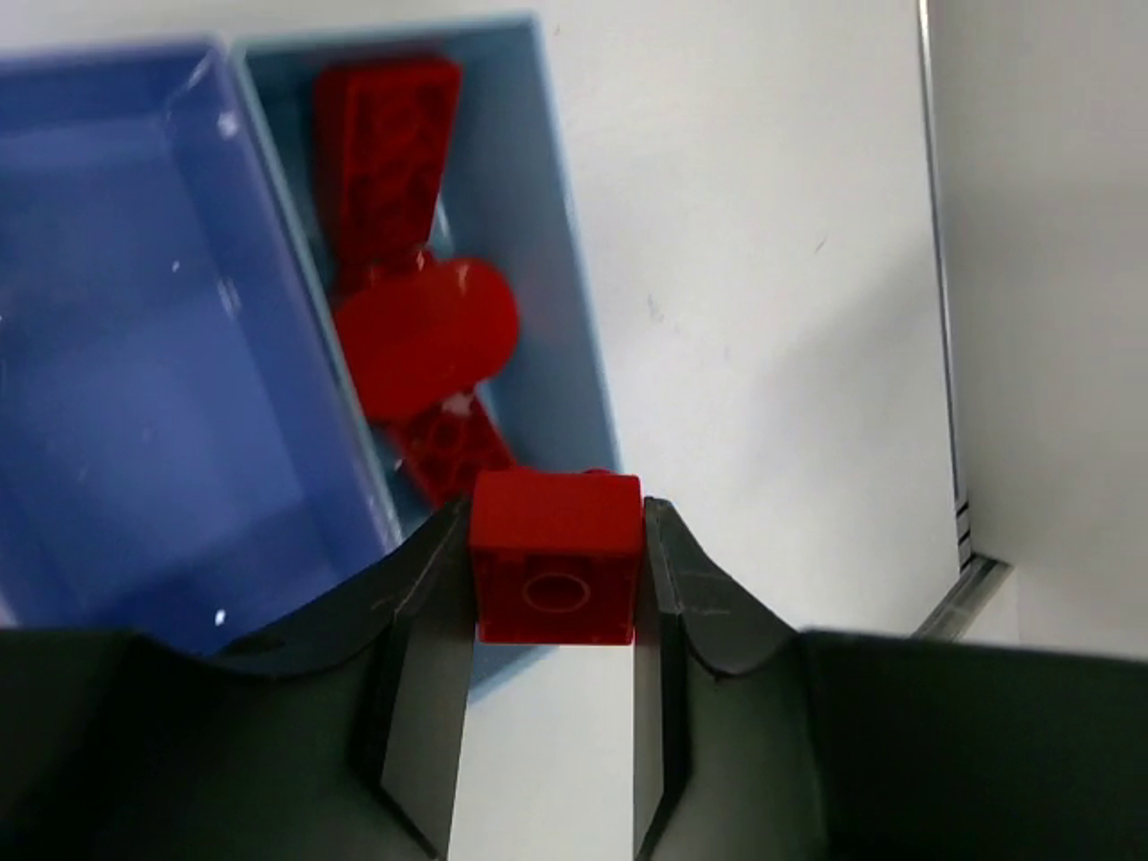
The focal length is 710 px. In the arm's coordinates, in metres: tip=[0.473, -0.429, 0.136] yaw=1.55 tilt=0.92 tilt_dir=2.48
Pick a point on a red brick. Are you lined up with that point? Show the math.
Red brick: pixel (553, 556)
Where the gripper would land if lowered vertically: (378, 448)
Offset right in the picture ~ -0.011 m (as if seen from straight overhead; perspective puts the point's pixel right of the landing spot)
Offset up in the picture ~ -0.001 m
Picture right, in the arm's axes = (cos(yaw), sin(yaw)) = (cos(1.55), sin(1.55)) = (0.021, 1.000)
Picture up, in the arm's axes = (-sin(yaw), cos(yaw)) = (-1.000, 0.021)
Move = offset right * picture right + offset up * picture up = -0.011 * (0.021, 1.000) + (-0.001) * (-1.000, 0.021) = (0.001, -0.011) m
Target = tip + move = (0.473, -0.429) + (0.001, -0.011) = (0.474, -0.440) m
Distance to move = sqrt(0.001**2 + (-0.011)**2) = 0.011 m
Lined up (within 0.02 m)? 0.011 < 0.02, so yes
